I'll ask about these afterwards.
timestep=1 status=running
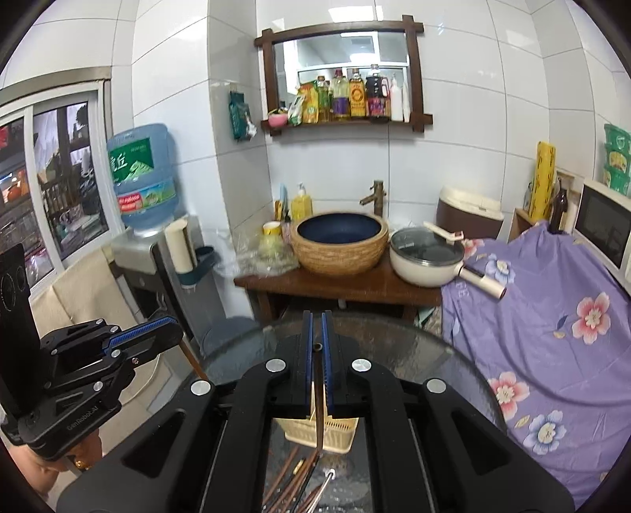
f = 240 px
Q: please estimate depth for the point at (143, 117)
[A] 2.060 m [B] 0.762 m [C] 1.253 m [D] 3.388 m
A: B
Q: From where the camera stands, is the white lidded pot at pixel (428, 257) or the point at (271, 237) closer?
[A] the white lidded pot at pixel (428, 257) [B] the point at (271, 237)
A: A
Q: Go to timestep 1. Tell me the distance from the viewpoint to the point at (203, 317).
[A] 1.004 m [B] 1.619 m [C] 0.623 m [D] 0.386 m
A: A
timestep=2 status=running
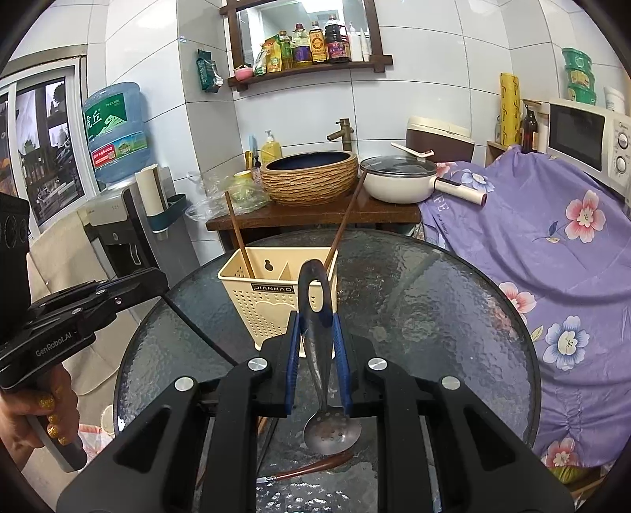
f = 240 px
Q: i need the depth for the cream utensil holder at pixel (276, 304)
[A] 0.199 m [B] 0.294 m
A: B
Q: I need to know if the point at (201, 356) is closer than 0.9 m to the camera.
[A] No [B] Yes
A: B
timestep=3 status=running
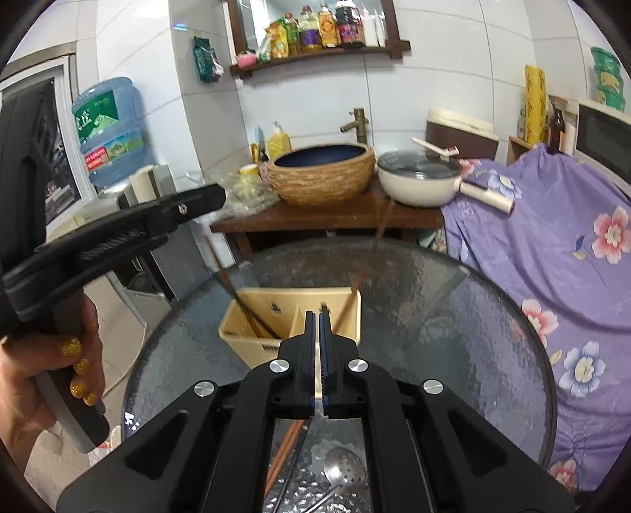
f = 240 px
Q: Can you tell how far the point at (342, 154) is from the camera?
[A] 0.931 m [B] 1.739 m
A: A
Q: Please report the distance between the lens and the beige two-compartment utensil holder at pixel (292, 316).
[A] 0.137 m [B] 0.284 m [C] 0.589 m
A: B
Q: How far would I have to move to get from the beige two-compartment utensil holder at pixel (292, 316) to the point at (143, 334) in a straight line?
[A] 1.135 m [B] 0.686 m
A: A
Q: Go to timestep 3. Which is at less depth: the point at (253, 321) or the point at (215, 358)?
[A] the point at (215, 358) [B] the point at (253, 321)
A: B
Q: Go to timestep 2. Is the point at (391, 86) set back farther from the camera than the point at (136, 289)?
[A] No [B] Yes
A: B
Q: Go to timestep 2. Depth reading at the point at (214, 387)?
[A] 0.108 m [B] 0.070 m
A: B
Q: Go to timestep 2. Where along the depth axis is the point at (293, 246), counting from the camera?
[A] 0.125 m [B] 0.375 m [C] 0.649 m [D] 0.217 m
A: C
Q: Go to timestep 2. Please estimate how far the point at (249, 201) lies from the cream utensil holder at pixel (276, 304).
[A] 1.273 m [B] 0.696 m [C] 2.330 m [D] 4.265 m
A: B
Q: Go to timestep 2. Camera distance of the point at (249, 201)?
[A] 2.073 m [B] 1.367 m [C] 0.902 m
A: C
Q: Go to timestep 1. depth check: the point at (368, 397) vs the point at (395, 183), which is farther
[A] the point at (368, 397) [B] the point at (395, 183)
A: B
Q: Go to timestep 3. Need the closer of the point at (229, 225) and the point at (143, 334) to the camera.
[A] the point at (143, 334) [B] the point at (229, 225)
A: B
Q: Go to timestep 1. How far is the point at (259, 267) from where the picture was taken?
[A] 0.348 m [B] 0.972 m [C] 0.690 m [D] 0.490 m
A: B
